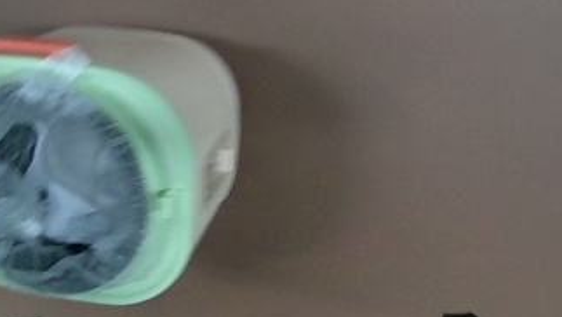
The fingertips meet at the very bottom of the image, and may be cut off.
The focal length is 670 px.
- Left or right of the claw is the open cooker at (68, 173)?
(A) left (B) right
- A
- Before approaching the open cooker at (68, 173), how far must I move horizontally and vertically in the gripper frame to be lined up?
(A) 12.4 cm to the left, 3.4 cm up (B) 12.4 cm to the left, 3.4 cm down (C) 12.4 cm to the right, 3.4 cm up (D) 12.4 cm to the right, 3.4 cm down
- B
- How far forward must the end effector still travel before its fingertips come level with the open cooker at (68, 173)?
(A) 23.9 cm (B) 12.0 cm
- A
